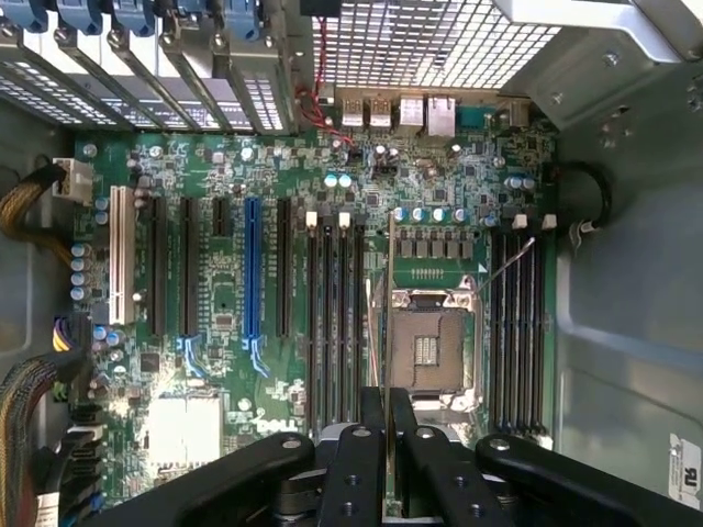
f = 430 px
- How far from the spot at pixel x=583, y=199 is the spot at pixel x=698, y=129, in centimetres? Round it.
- 9 cm
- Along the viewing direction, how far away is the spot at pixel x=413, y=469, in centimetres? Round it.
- 10 cm
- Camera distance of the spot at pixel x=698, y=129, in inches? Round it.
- 7 in
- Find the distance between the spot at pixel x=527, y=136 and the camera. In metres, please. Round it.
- 0.30 m
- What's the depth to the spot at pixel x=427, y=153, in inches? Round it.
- 12 in
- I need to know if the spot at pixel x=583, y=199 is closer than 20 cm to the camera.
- No
